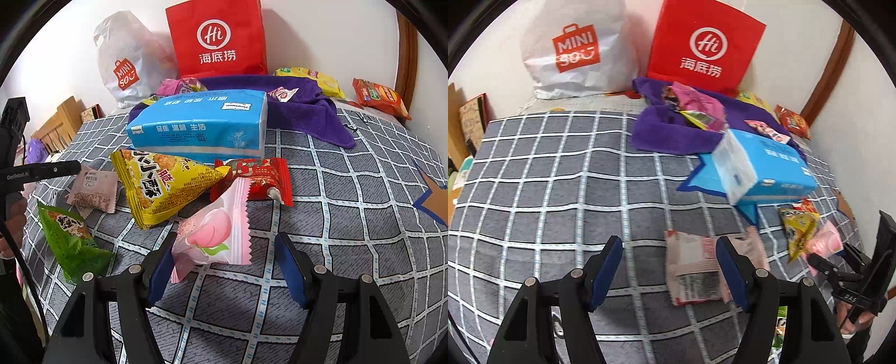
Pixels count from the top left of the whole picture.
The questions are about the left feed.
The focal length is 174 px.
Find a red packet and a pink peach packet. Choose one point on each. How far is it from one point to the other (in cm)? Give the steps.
Red packet: at (257, 178), depth ≈ 12.9 cm
Pink peach packet: at (217, 233), depth ≈ 9.0 cm
Offset in the image plane ≈ 4.3 cm
Depth offset = 12.9 − 9.0 = 3.9 cm
Straight-line distance = √(offset in the image plane² + depth offset²) = √(4.3² + 3.9²) = 5.8 cm
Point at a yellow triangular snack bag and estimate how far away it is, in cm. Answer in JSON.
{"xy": [160, 186], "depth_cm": 11.9}
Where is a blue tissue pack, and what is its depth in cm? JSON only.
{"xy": [202, 123], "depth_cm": 14.6}
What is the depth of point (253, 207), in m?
0.140
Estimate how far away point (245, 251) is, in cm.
8.5
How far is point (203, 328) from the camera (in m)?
0.081
